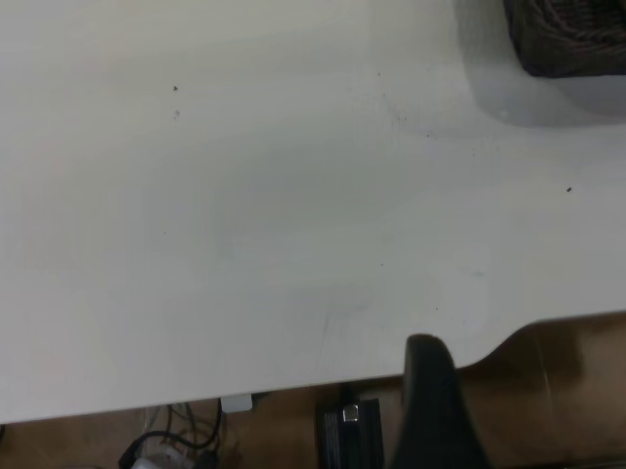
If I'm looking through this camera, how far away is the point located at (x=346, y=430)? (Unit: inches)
40.9

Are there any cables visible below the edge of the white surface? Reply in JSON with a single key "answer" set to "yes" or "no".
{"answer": "yes"}

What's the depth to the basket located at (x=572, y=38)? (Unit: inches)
13.7

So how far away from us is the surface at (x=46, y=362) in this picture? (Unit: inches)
15.8

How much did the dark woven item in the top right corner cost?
The photo doesn't show what the woven item cost, so I can't tell.

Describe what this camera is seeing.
The camera looks down at a mostly empty white surface with a few small dark specks and marks on it, and part of a dark woven basket shows in the top right corner. Beyond the surface's lower edge there is a brown area with some cables and a dark object with a small shiny metal part. A blurry dark shape, probably part of the gripper, sticks up from the bottom of the view.

